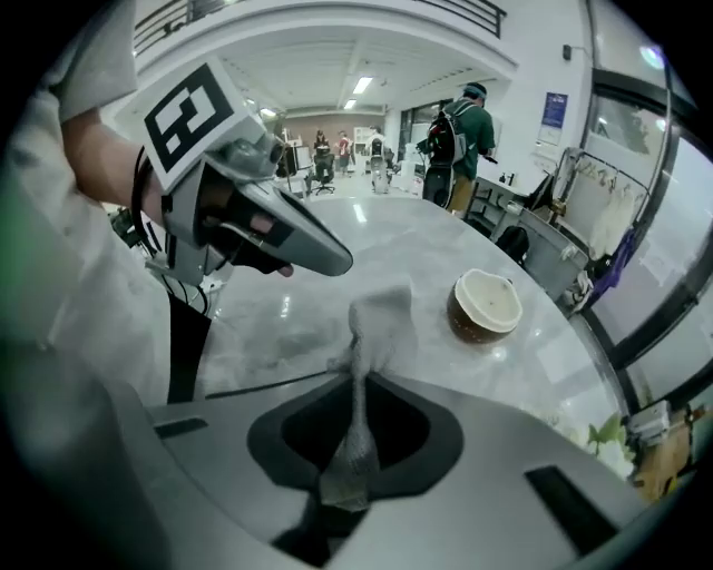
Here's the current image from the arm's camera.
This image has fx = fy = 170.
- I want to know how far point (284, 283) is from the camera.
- 281 millimeters
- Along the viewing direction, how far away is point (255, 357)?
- 187 millimeters
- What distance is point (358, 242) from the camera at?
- 382 millimeters
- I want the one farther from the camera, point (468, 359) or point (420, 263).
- point (420, 263)
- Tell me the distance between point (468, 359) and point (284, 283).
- 309 millimeters
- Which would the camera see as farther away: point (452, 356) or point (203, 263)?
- point (452, 356)
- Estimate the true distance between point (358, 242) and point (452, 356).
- 299 millimeters
